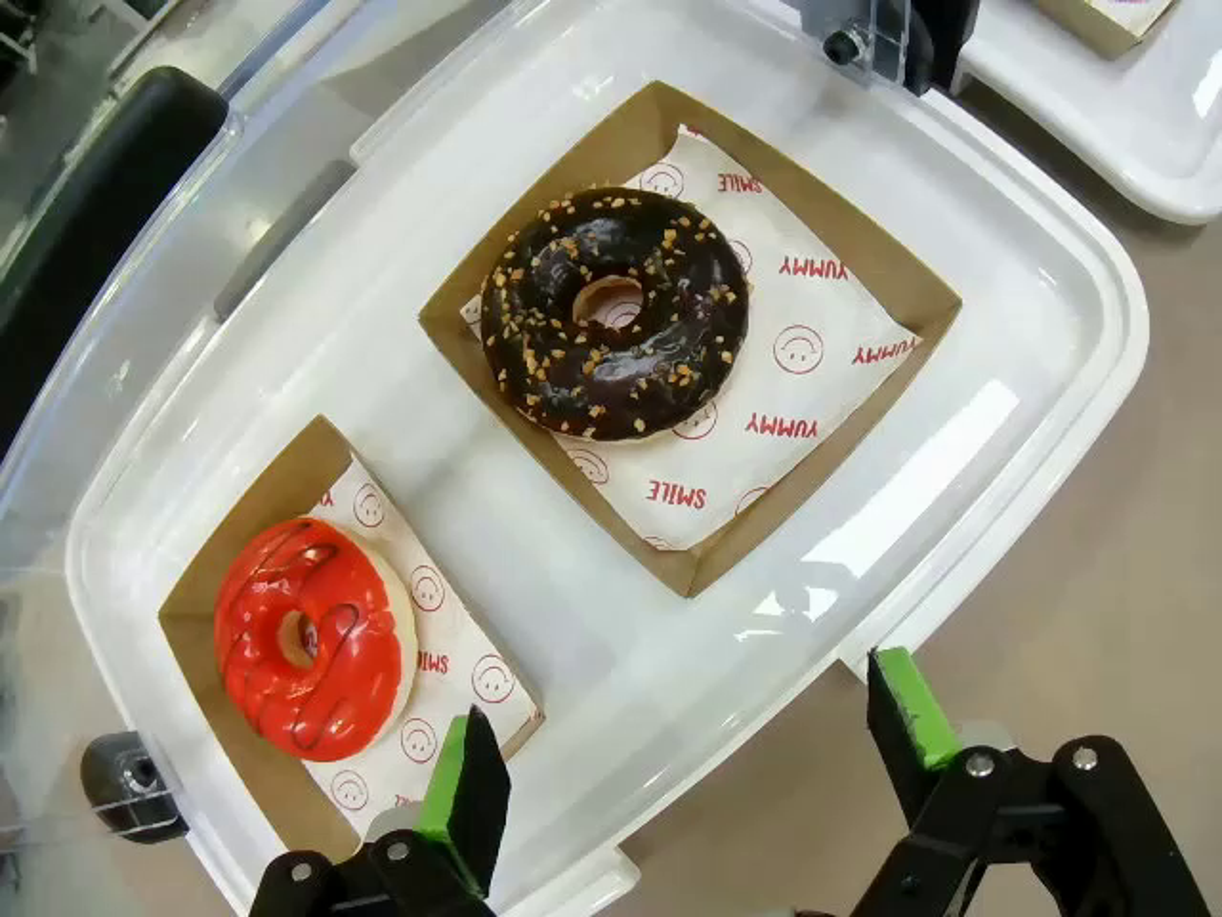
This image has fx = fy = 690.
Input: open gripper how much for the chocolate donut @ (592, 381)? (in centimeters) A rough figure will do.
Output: approximately 9 cm
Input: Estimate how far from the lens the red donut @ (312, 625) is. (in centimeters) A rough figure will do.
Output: approximately 24 cm
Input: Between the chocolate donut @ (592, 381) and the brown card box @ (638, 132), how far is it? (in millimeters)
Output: approximately 105 mm
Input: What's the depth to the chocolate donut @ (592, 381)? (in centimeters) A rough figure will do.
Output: approximately 21 cm
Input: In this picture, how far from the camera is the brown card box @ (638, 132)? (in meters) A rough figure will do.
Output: approximately 0.24 m
